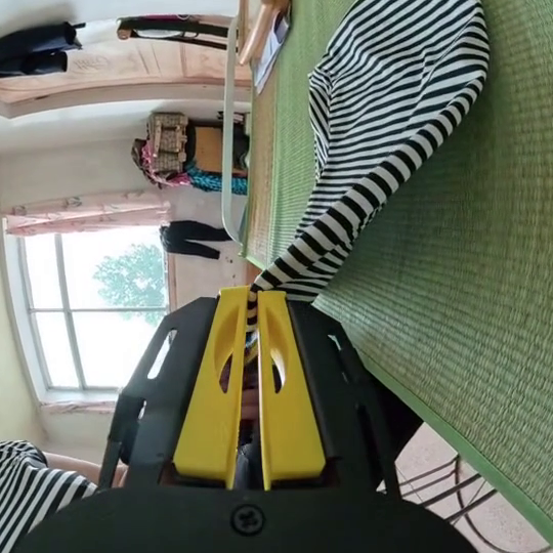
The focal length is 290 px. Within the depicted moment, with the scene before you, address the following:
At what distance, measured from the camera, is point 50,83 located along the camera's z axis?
1312 mm

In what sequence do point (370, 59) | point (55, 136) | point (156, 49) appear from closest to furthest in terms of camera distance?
1. point (370, 59)
2. point (156, 49)
3. point (55, 136)

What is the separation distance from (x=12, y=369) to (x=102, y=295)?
1.64 meters

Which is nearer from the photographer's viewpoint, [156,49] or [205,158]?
[156,49]

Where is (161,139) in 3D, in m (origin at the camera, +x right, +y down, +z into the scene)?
(-0.920, -1.147, 2.111)

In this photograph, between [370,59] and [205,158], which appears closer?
[370,59]

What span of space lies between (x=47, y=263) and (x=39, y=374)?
5.500ft

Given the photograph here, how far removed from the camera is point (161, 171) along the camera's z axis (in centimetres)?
220.0

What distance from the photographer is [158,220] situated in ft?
9.43

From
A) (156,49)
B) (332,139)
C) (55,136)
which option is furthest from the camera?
(55,136)

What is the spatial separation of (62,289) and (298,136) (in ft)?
11.93

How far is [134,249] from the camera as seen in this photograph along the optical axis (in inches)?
121.08

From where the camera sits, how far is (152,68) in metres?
1.50

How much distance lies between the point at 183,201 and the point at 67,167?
53.84 inches

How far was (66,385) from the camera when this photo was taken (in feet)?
10.87

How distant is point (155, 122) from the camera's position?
81.10 inches

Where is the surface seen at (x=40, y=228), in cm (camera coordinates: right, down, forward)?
(-260.1, -58.9, 249.6)

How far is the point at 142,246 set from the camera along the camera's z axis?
10.136 ft

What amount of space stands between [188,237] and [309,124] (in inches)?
108.17

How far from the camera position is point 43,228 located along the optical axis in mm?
2510

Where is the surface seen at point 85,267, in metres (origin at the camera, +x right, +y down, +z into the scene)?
(-2.292, -0.140, 2.983)

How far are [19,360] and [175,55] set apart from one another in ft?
12.96

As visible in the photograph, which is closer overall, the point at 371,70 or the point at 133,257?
the point at 371,70
